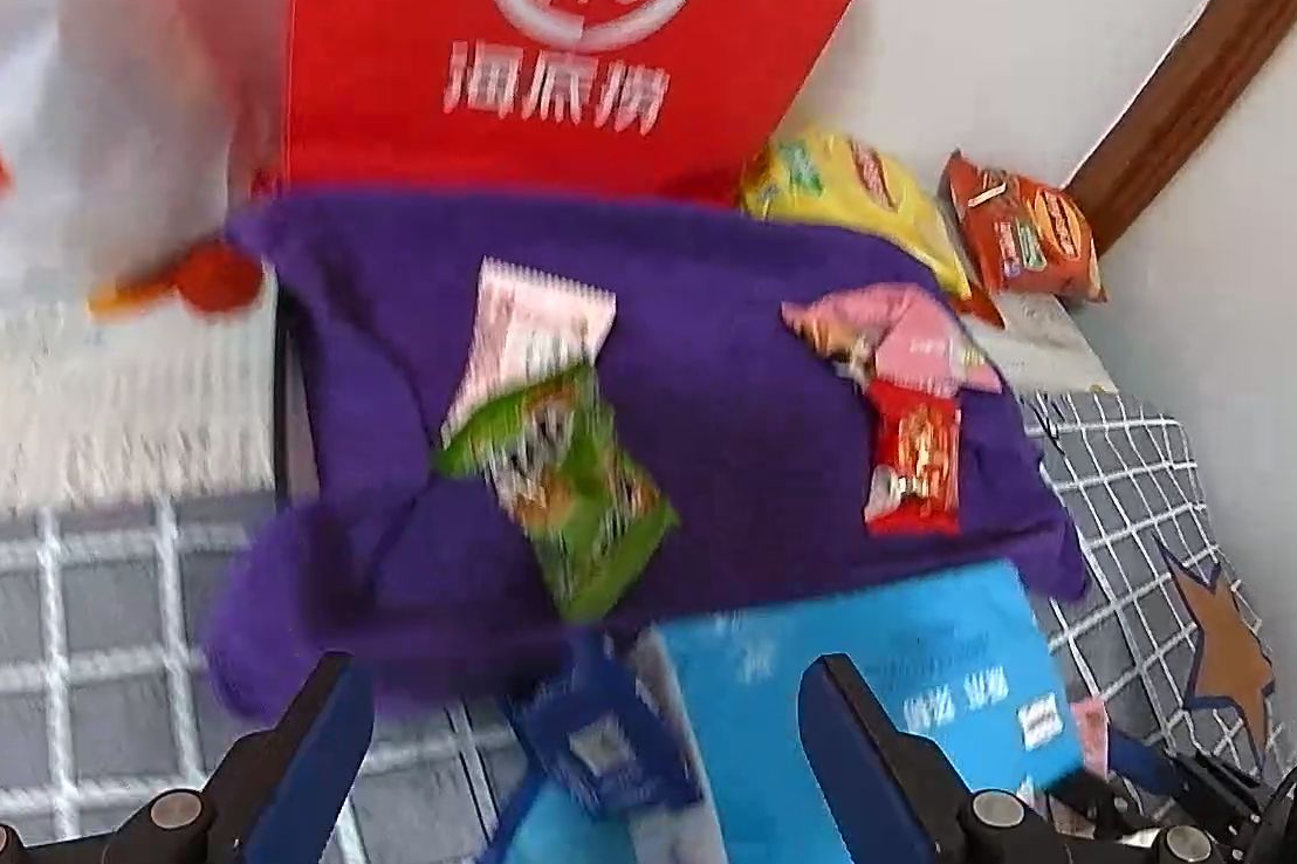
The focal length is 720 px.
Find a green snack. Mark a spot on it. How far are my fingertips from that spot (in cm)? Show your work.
Where the fingertips would meet: at (583, 665), depth ≈ 13.1 cm
Green snack: at (595, 516), depth ≈ 21.6 cm
Ahead = object depth - fingertip depth = 21.6 - 13.1 = 8.5 cm
Right of the fingertips ≈ 0.3 cm
Down from the fingertips ≈ -2.3 cm
Total distance = sqrt(ahead^2 + right^2 + down^2) = sqrt(8.5^2 + 0.3^2 + (-2.3)^2) = 8.8 cm
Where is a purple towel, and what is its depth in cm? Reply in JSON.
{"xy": [406, 570], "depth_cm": 22.7}
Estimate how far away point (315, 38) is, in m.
0.223
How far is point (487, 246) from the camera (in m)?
0.307
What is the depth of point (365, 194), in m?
0.281
